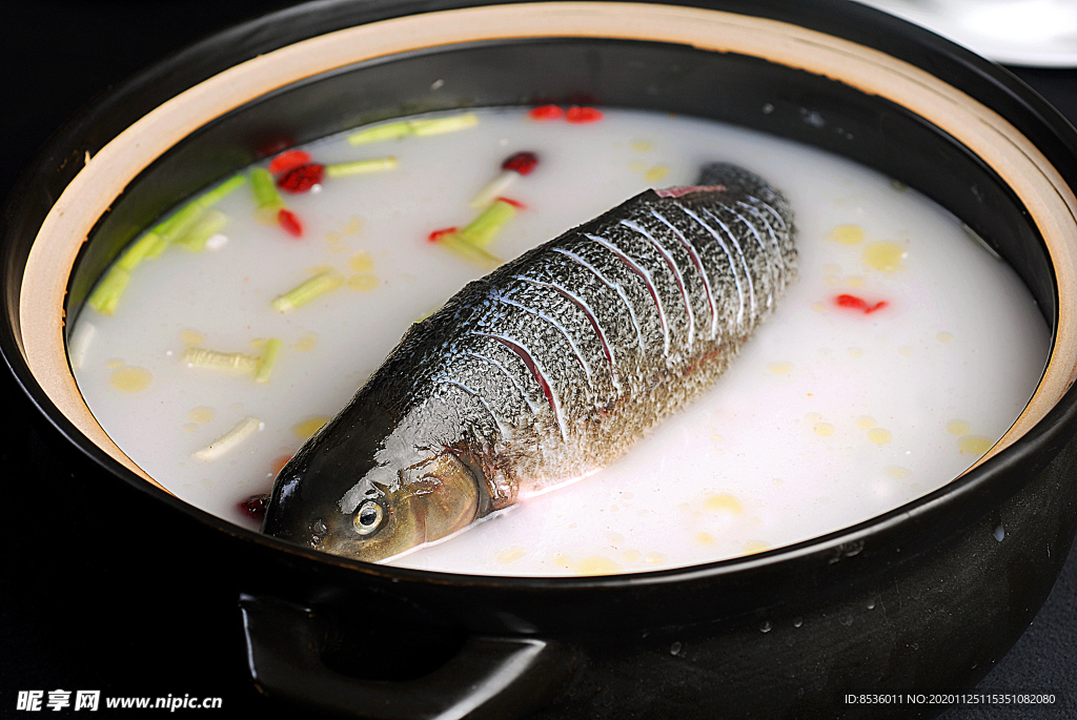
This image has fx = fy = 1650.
### Please, the length of the celery stalk piece at x=413, y=128 in m? Digits only.
0.042

### Camera distance of the pot handle in m? Digits only.
0.325

### What is the distance between the celery stalk piece at x=413, y=128 and the pot handle at x=423, y=696, measured point to point in m? Digits only.
0.256

